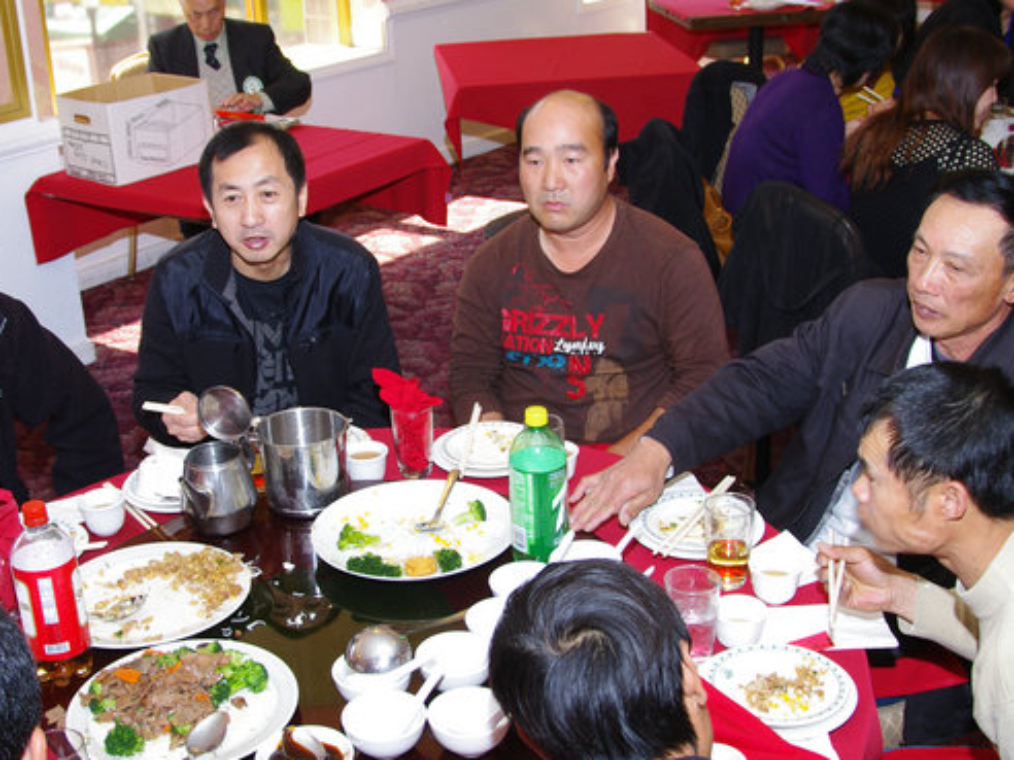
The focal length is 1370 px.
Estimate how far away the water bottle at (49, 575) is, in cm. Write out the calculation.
Opposite edges: (34, 500), (63, 669)
True size ~ 25.0 cm
Apparent size = sqrt((63 - 34)**2 + (669 - 500)**2) = 171 px
Depth = focal length * true size / apparent size = 1370 * 25.0 / 171 = 200.3 cm
